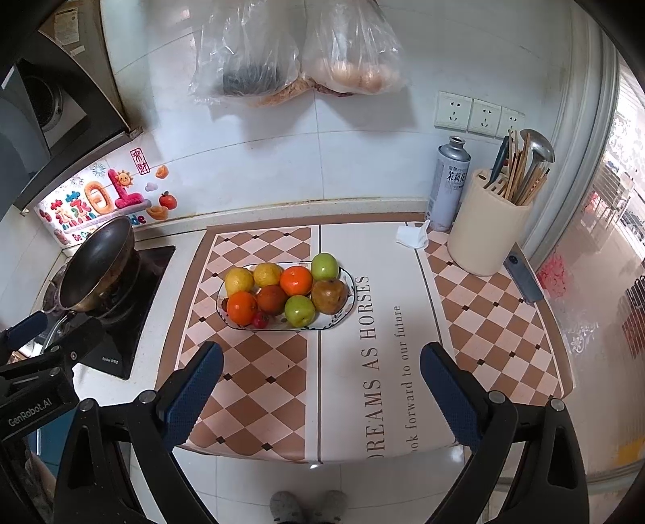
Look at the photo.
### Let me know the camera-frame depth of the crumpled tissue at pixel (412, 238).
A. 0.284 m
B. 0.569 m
B. 0.569 m

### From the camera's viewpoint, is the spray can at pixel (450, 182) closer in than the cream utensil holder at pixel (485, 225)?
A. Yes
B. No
B. No

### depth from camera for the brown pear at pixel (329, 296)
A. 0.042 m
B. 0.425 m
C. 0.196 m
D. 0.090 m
B. 0.425 m

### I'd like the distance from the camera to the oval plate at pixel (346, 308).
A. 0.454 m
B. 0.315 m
A. 0.454 m

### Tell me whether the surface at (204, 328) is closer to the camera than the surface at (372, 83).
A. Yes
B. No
B. No

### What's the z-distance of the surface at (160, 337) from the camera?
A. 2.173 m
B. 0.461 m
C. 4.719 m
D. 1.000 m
B. 0.461 m

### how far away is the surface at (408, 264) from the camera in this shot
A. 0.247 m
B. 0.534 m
B. 0.534 m

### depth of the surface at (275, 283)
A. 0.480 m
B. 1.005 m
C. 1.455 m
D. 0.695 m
A. 0.480 m

